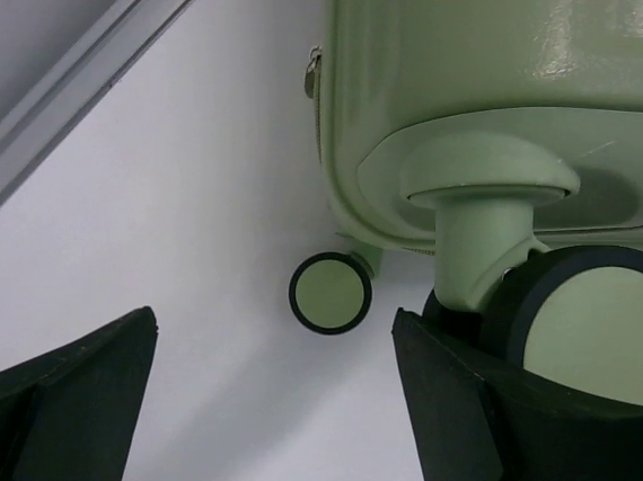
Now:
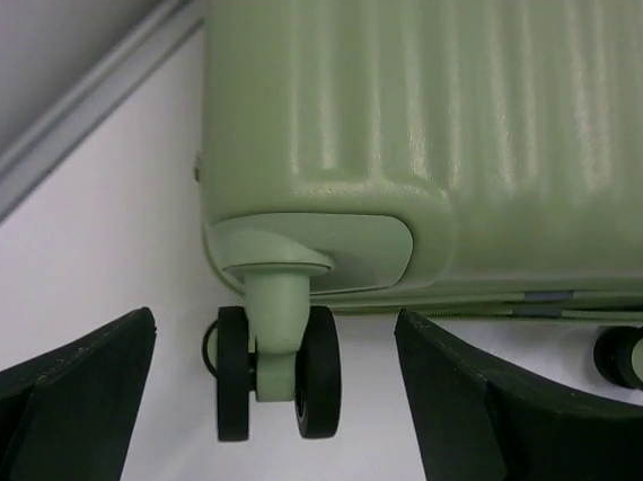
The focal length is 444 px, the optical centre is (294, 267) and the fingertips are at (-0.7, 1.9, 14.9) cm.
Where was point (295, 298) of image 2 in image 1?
[510, 236]
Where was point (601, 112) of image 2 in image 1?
out of view
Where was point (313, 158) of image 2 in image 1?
[600, 17]
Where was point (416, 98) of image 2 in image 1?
out of view
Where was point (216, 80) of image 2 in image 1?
out of view
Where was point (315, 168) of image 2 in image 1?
[600, 35]
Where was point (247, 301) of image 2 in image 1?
[430, 240]
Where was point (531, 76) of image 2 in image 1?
out of view
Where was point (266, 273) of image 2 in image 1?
[472, 200]
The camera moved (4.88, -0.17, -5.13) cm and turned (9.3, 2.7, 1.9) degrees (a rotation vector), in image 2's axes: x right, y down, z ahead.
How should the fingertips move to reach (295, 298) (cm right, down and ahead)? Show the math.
Match in image 1: (510, 236)
Lens distortion: small
Corrected for the turn = (510, 236) rotated by (-9.3, -2.7, -1.9) degrees = (485, 301)
Disparity in x = 485 − 295 = 190 px
Pixels from centre = 485 − 294 = 191 px
Depth = (focal length × move right − pixels from centre × move ahead) ÷ disparity = (444 × 4.88 − 191 × (-5.13)) ÷ 190 = (2166.72 − (-979.83)) ÷ 190 = 3146.55 ÷ 190 = 16.6 cm
Right of the camera = (x − centre x) × depth ÷ focal length = (295 − 294) × 16.6 ÷ 444 = 0.0 cm
Down from the camera = (y − centre y) × depth ÷ focal length = (298 − 267) × 16.6 ÷ 444 = 1.2 cm
Offset = (right, down, depth) − fingertips = (0.0, 1.2, 16.6) − (-0.7, 1.9, 14.9) = (0.7, -0.7, 1.7) cm
If I closed now, would that point be between the fingertips? no
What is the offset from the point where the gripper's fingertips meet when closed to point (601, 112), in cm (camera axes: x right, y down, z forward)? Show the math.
Match in image 1: out of view, so can't triangulate
Estimated depth ≈ 17.1 cm
Right of the camera ≈ 12.0 cm
Down from the camera ≈ -6.1 cm
Offset = (right, down, depth) − fingertips = (12.0, -6.1, 17.1) − (-0.7, 1.9, 14.9) = (12.7, -8.0, 2.2) cm
If I closed now, would that point be between the fingertips? no
